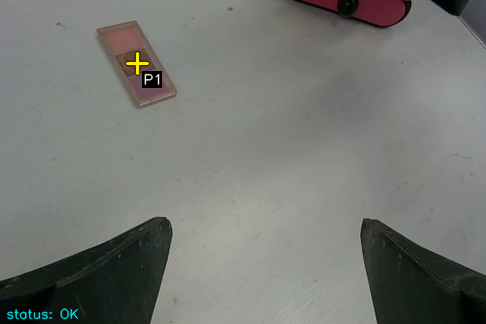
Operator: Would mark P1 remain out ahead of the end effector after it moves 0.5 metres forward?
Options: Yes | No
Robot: No
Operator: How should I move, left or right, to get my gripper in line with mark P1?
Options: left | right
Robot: left
